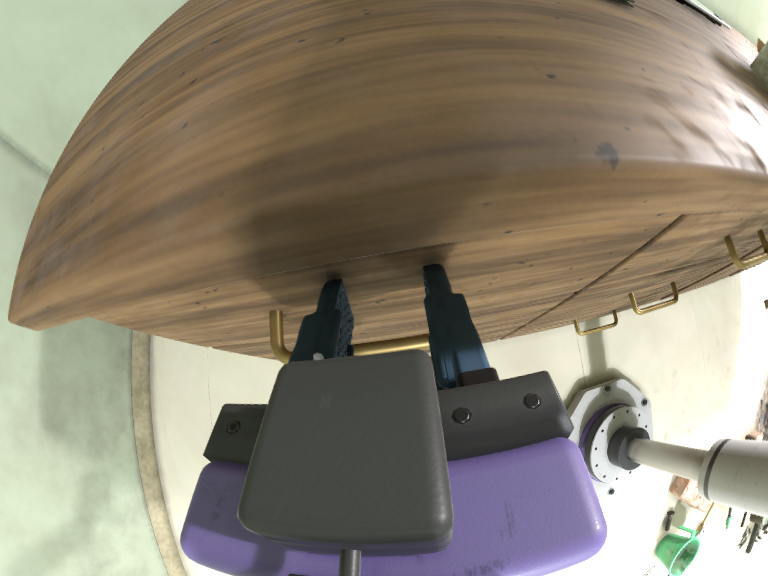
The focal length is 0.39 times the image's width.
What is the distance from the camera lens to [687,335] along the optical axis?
0.659m

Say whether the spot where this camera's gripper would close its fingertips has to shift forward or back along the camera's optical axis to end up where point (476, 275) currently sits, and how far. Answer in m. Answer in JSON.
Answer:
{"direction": "forward", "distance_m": 0.025}

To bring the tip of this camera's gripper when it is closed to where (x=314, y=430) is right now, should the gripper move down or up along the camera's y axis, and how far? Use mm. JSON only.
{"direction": "down", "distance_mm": 20}

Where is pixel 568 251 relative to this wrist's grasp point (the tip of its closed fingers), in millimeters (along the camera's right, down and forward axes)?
(114, -26, 2)

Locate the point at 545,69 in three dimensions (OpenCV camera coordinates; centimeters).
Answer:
(5.0, -6.8, 6.5)

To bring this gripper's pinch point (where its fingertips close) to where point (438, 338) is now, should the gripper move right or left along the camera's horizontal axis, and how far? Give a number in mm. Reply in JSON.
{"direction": "right", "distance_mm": 18}

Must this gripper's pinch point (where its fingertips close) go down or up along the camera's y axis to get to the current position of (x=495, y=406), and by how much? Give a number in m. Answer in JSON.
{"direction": "down", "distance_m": 0.025}

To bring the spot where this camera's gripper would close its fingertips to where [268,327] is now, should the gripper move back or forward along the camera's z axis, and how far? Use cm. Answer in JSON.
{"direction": "forward", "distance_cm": 9.2}

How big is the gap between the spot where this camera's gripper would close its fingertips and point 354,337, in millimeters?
202

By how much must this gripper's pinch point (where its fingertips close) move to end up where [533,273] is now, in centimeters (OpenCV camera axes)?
(10.6, -1.4, 3.7)

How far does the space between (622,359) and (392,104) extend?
1008mm

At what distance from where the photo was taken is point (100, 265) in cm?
6.8

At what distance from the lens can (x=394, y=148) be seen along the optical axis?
60 mm

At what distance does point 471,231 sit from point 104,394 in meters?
1.228

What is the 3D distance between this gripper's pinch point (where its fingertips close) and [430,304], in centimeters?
4.2

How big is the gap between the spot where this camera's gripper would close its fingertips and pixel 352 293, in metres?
0.036

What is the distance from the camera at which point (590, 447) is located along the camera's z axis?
0.560m

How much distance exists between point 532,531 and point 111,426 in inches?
49.18

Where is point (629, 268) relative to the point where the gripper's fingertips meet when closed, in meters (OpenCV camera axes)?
(0.240, -0.022, 0.063)

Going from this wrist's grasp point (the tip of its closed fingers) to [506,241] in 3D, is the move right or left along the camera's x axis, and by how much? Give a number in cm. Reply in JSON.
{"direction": "right", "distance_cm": 6.0}
